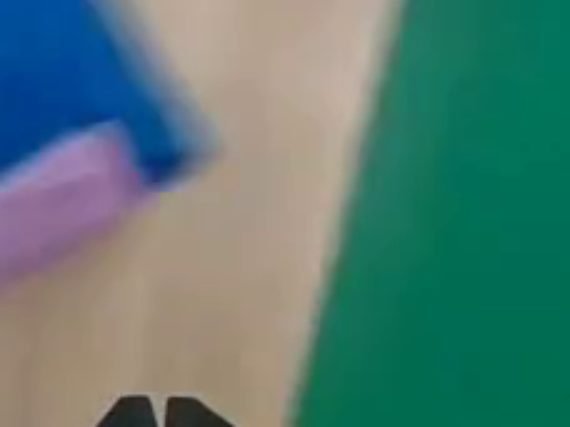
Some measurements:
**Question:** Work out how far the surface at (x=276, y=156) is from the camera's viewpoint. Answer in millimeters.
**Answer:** ~230 mm

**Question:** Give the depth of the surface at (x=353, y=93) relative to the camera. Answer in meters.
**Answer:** ~0.234 m

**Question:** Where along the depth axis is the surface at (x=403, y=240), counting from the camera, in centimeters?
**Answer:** ~28.5 cm

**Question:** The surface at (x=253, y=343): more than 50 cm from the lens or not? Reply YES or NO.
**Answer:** NO

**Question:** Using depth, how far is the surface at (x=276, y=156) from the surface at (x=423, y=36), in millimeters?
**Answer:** ~81 mm

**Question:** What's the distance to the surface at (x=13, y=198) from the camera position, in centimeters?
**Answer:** ~9.8 cm

